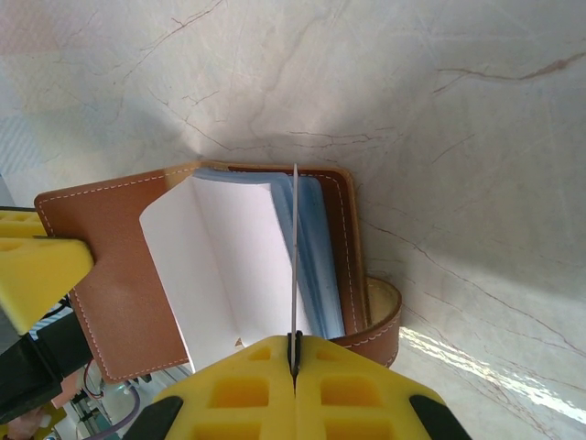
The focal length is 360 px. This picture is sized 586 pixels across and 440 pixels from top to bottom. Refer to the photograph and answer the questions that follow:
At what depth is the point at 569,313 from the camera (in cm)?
8.9

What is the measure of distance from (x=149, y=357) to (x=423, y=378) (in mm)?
132

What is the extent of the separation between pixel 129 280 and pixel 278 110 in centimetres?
10.8

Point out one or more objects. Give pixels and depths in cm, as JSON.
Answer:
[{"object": "card holder", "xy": [110, 267], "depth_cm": 16.9}, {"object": "white leaf", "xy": [229, 267], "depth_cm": 14.7}, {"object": "blue sleeves", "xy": [315, 247], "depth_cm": 12.1}]

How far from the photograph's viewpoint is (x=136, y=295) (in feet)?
0.568

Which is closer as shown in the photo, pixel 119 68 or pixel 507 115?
pixel 507 115

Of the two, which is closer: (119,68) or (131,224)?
(131,224)

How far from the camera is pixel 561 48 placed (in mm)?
71

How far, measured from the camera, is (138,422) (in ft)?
0.185

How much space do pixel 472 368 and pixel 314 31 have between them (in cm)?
11.6

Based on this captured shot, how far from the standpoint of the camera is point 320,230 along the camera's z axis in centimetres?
12.1

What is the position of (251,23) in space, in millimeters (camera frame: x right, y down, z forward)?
(-12, -66, 119)

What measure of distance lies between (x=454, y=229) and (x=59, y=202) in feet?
0.525

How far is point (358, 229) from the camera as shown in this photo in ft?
0.400

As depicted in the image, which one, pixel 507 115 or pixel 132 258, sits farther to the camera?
pixel 132 258

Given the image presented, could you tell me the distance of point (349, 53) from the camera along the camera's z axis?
0.329 feet

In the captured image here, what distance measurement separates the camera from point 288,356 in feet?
0.258

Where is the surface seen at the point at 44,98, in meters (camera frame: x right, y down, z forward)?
(-0.191, -0.096, 0.279)
